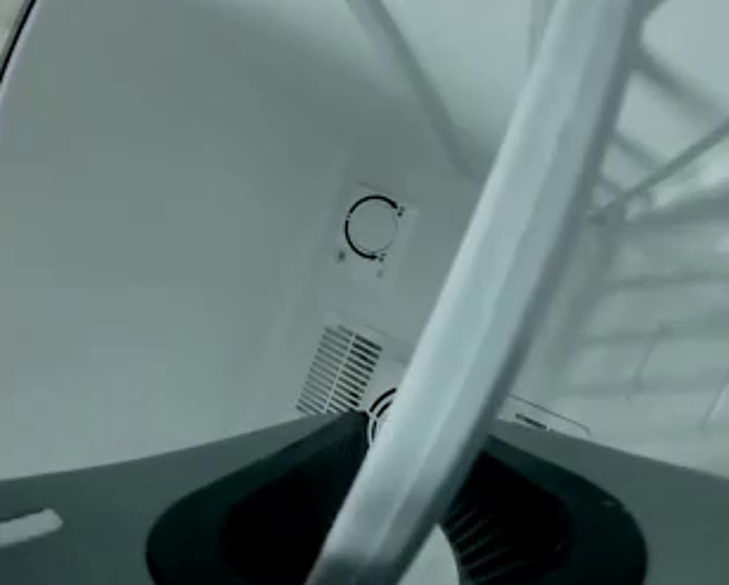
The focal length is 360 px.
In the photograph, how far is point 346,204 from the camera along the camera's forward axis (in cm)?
25.5

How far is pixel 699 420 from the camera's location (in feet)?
0.576

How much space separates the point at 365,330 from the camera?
0.257 metres

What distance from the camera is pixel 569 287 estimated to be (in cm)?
20.6

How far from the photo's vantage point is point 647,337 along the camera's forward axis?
18.8cm

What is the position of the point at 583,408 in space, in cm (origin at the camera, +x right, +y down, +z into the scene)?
(14.1, 8.0, 20.7)

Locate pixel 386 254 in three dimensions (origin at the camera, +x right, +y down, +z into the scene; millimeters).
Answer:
(16, -26, 248)

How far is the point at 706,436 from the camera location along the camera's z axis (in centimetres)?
17.4

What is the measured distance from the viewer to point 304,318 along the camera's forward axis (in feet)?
0.898

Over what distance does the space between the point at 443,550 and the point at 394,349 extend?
0.540 ft

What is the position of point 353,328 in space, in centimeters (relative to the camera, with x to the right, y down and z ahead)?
(-0.8, 2.6, 26.0)

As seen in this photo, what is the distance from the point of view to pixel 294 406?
0.284 metres

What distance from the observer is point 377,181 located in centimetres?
24.6
